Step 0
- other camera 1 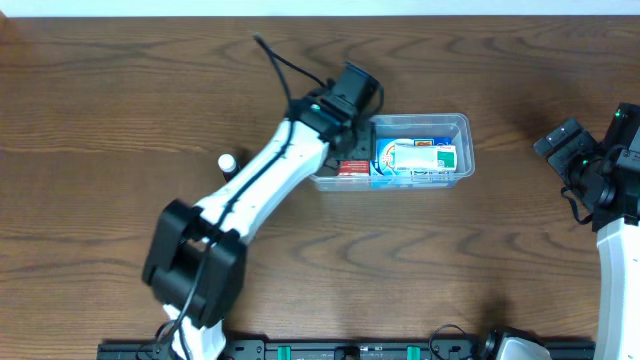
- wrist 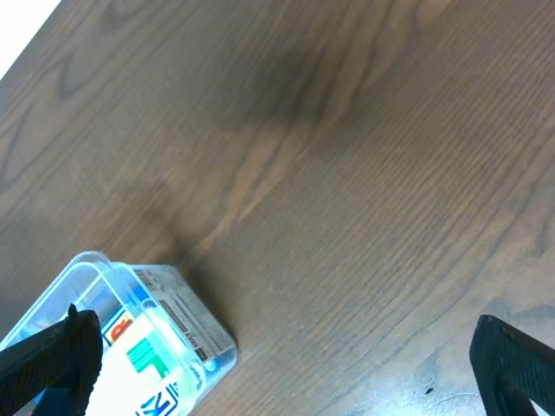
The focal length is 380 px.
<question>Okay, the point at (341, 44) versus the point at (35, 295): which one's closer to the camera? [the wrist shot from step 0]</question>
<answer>the point at (341, 44)</answer>
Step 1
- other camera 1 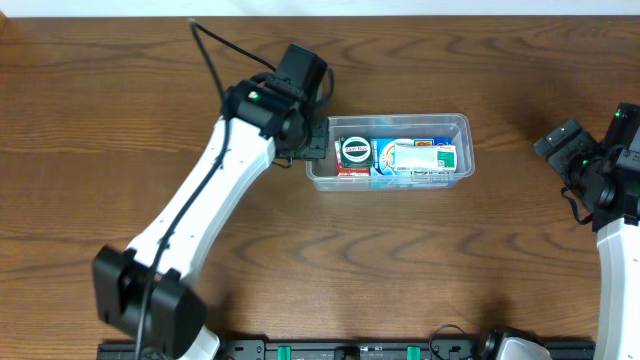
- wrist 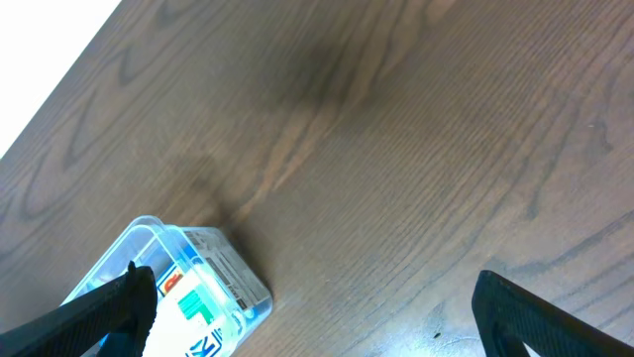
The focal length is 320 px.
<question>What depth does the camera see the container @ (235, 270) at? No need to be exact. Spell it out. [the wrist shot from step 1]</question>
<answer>three hundred six millimetres</answer>
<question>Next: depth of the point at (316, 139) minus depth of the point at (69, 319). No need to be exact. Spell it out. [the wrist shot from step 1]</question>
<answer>two hundred fifty-six millimetres</answer>
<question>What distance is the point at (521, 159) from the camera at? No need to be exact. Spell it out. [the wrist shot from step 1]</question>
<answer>two hundred sixty-five millimetres</answer>
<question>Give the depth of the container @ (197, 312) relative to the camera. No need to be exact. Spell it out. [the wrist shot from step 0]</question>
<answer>three hundred fourteen millimetres</answer>
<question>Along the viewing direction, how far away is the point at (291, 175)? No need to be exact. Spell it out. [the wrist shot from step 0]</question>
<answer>three hundred twenty-two millimetres</answer>
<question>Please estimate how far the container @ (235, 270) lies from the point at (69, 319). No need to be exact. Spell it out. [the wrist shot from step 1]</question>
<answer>two hundred forty-seven millimetres</answer>
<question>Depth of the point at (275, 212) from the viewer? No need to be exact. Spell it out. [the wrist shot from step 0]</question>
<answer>three hundred twenty-three millimetres</answer>
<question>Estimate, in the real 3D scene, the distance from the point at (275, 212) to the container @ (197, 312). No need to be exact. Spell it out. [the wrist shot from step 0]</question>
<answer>one hundred seven millimetres</answer>
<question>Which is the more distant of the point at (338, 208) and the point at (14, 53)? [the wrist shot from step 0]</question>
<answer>the point at (14, 53)</answer>
